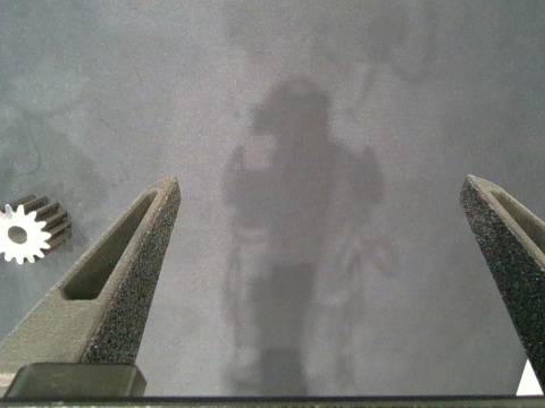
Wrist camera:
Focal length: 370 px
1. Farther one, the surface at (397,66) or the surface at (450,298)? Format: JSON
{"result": "surface at (450,298)"}
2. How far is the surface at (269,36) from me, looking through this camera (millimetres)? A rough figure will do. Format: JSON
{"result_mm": 281}
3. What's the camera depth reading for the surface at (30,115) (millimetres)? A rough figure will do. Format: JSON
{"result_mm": 301}
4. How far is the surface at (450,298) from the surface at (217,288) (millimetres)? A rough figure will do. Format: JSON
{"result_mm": 218}
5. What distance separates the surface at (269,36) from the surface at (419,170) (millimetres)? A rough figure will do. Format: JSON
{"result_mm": 163}
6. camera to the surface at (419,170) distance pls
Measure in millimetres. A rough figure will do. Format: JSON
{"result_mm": 307}
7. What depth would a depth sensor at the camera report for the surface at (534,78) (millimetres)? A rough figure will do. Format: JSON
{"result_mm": 285}
